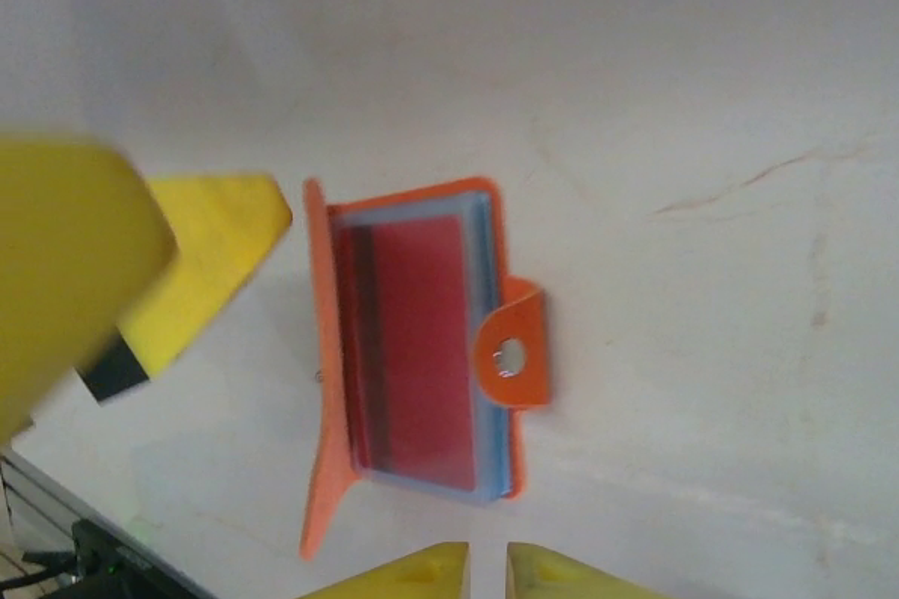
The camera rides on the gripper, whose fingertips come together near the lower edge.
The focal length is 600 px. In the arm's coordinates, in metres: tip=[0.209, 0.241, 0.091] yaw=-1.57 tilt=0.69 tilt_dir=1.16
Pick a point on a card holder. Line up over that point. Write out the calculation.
Card holder: at (430, 335)
Going straight down, the gripper lands at: (671, 437)
Error right in the image ~ -0.079 m
Error up in the image ~ 0.020 m
Image right, in the arm's axes = (cos(yaw), sin(yaw)) = (cos(-1.57), sin(-1.57)) = (0.001, -1.000)
Image up, in the arm's axes = (-sin(yaw), cos(yaw)) = (1.000, 0.001)
Move = error right * image right + error up * image up = -0.079 * (0.001, -1.000) + 0.020 * (1.000, 0.001) = (0.020, 0.079) m
Target = tip + move = (0.209, 0.241) + (0.020, 0.079) = (0.229, 0.320) m
Distance to move = sqrt(0.020**2 + 0.079**2) = 0.081 m
Lined up before the move (within 0.02 m)? 0.081 >= 0.02, so no
